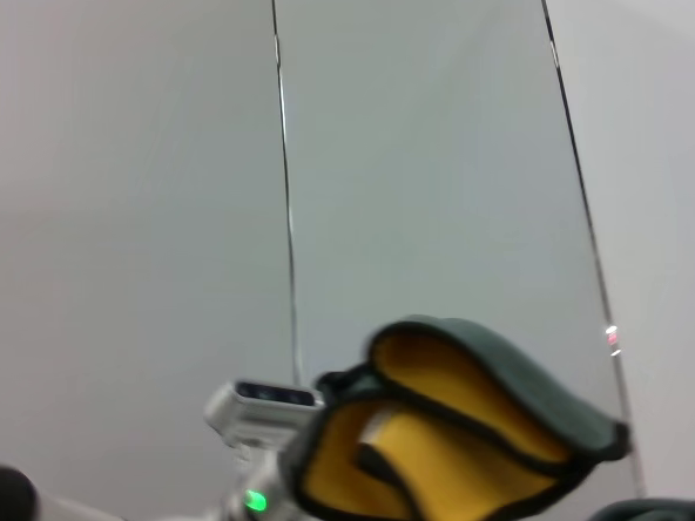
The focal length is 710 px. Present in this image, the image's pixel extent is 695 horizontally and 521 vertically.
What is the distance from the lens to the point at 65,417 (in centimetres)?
73.0

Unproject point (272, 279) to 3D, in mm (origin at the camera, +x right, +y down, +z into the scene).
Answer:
(-87, 23, 828)

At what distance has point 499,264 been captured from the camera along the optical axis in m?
0.897

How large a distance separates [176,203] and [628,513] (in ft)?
1.855

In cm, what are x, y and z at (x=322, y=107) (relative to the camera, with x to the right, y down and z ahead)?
(-3.2, -19.6, 91.4)

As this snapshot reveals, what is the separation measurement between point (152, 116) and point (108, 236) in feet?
0.513

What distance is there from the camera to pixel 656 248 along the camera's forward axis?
0.801 meters

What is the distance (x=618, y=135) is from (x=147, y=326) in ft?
1.972

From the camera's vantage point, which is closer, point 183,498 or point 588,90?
point 183,498

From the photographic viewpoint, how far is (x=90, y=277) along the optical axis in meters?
0.780

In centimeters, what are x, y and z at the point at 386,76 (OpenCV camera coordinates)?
(5.3, -24.5, 95.2)

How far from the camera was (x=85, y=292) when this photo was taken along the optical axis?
77.3cm

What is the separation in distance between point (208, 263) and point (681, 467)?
1.827ft

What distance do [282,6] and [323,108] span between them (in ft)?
0.488

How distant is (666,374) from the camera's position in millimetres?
777

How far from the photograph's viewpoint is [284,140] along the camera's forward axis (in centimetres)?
88.4

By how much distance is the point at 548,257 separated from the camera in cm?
91.0

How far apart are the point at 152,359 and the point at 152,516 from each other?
0.520 feet

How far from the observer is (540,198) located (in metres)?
0.937

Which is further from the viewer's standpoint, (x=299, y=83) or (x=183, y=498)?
(x=299, y=83)

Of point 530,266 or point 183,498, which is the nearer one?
point 183,498
